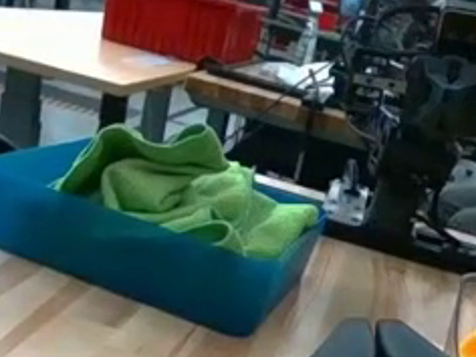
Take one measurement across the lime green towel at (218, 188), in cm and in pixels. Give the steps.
Physical size ≈ 19.4 cm
Opposite edges: (91, 144), (315, 222)
Size in pixels = √((315 − 91)² + (222 − 144)²) = 237 px
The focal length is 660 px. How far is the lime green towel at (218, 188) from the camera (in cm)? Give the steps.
Distance from the camera = focal length × physical size ÷ size in pixels = 660 × 19.4 ÷ 237 = 54.0 cm
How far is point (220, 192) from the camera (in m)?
0.551
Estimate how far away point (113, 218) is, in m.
0.489
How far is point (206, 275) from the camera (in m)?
0.484
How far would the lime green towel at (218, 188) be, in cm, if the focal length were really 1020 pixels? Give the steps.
Distance from the camera = focal length × physical size ÷ size in pixels = 1020 × 19.4 ÷ 237 = 83.5 cm
